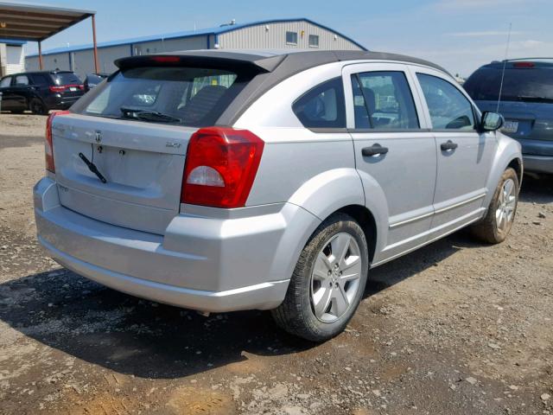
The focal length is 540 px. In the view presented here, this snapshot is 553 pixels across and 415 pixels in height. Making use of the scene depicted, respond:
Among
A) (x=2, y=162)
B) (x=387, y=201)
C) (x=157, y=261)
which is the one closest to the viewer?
(x=157, y=261)

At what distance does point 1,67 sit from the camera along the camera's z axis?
3180 cm

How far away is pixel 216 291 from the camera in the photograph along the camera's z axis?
2680 millimetres

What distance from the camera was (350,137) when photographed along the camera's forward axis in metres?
3.23

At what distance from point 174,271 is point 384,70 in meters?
2.09

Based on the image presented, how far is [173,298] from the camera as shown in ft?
9.00

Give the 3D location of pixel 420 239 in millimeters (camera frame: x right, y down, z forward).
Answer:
(1096, 247, 4082)

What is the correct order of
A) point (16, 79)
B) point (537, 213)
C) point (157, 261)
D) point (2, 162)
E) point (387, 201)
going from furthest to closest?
1. point (16, 79)
2. point (2, 162)
3. point (537, 213)
4. point (387, 201)
5. point (157, 261)

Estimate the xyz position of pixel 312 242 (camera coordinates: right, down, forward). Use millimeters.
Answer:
(201, 196, 3004)

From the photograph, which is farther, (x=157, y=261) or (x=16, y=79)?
(x=16, y=79)

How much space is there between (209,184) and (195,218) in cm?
18

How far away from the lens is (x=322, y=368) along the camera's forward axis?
3057 mm

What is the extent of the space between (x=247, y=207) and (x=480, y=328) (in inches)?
77.4

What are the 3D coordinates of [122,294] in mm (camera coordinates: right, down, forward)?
(-1150, 647, 3992)

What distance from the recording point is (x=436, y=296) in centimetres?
415

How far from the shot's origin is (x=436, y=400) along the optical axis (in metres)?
2.79

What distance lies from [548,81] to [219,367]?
6.46m

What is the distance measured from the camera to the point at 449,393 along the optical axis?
285cm

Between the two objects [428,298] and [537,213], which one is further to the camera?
[537,213]

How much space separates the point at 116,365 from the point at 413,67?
2962mm

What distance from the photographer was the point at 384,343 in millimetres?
3369

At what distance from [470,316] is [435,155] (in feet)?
3.93

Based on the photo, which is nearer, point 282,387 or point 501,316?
point 282,387
